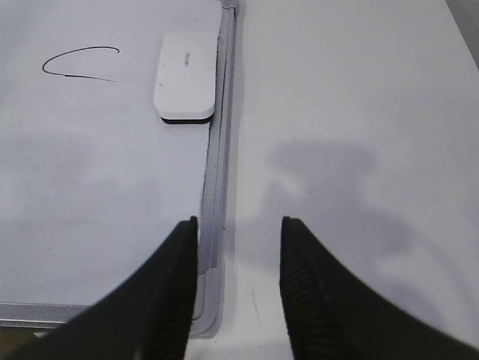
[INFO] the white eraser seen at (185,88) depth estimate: 37 cm
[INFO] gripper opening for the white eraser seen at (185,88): 6 cm
